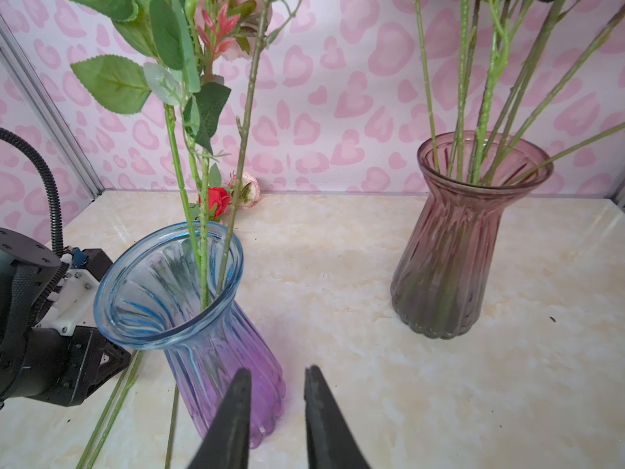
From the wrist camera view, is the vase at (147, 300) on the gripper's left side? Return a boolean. True
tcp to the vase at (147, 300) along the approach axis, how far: 97mm.
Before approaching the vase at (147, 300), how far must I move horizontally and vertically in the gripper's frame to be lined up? Left: 94mm / down: 49mm.
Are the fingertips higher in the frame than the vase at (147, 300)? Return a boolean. False.
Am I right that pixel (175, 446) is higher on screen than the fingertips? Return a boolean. False.
